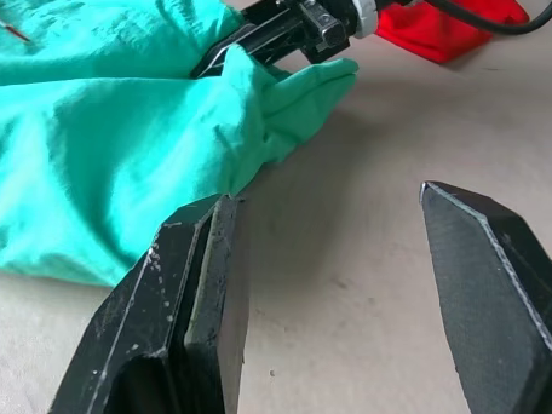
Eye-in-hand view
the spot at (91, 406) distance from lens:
0.05m.
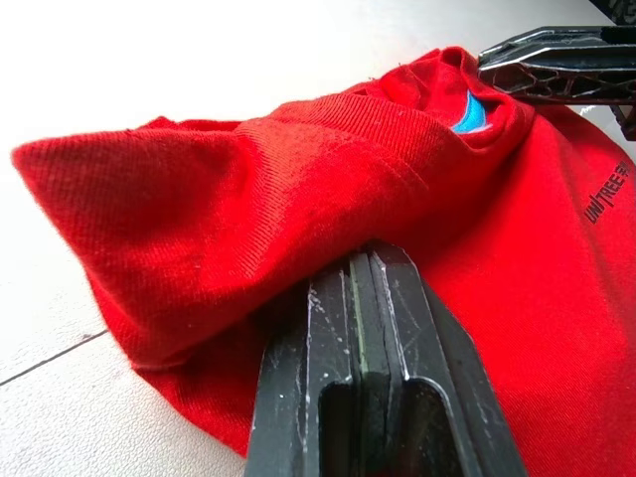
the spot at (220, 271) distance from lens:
0.06m.
